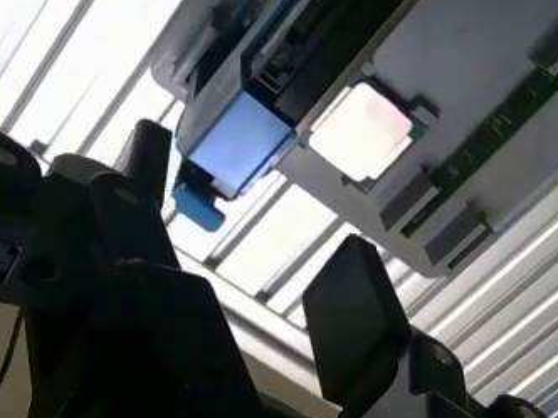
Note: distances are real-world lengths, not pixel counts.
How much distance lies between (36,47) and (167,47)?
0.067 meters

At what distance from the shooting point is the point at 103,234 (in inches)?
3.97

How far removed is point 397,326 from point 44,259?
6.6cm

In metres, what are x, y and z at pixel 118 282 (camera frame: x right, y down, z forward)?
(-0.022, 0.010, 0.091)

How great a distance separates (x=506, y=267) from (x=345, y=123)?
148 millimetres

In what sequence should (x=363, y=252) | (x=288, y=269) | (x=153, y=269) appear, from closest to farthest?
1. (x=153, y=269)
2. (x=363, y=252)
3. (x=288, y=269)

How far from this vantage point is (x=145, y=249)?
10.3cm

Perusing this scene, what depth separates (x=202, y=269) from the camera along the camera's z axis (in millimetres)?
396

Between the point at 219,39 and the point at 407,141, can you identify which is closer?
the point at 219,39

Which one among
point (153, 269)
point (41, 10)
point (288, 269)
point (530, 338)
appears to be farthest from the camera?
point (530, 338)

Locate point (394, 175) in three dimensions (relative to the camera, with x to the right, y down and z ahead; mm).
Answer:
(61, -17, 360)

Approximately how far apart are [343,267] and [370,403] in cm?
3.7

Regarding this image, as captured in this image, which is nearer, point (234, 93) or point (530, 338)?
point (234, 93)

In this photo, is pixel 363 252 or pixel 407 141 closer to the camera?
pixel 363 252

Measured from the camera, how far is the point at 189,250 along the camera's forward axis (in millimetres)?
389

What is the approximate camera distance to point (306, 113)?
19.5 cm

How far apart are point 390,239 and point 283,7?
202 mm

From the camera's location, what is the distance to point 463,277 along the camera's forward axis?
0.409 metres

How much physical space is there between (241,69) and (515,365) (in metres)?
0.327

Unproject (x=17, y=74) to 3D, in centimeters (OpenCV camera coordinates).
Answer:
(-13.5, -6.9, 33.6)

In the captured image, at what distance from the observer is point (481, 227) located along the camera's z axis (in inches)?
14.17

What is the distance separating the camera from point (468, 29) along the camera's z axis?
1.099 ft

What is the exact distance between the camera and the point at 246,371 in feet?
0.277
